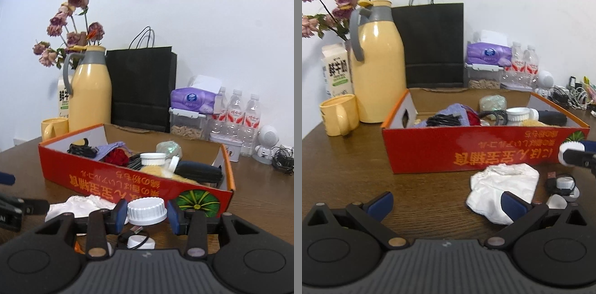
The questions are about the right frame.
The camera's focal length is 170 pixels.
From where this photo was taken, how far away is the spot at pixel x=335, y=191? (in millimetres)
Maybe 194 mm.
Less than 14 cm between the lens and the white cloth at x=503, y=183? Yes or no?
No.
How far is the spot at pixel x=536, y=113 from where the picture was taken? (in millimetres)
It's 271 mm away.
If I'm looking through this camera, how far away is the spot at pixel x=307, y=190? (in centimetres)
About 18.7 cm from the camera.
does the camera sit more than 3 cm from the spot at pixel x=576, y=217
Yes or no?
Yes.
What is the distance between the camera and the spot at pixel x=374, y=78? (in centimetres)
The spot at pixel x=374, y=78 sits about 33.5 cm away.
